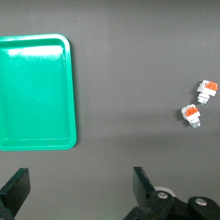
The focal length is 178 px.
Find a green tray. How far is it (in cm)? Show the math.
Position in the image: (28, 91)
Edges: (21, 36), (30, 149)
Size in the image = √((30 - 21)² + (149 - 36)²) = 113 px
Actual size ≈ 33.0 cm
Depth = focal length × actual size / size in the image = 178 × 33.0 / 113 = 52.0 cm
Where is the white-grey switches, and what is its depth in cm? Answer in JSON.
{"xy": [191, 115], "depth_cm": 50.1}
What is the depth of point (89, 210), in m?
0.62
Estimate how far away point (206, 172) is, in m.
0.57
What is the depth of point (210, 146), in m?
0.55
